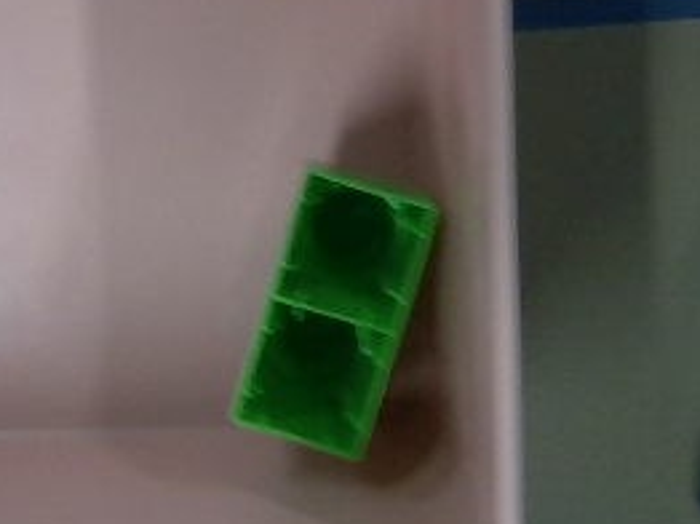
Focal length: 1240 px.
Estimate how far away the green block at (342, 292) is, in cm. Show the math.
Actual size ≈ 6.5 cm
Edges: (296, 440), (377, 185)
Size in pixels = √((377 - 296)² + (440 - 185)²) = 268 px
Depth = focal length × actual size / size in pixels = 1240 × 6.5 / 268 = 30.1 cm
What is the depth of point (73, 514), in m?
0.30
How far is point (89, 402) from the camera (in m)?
0.35
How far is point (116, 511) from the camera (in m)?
0.30
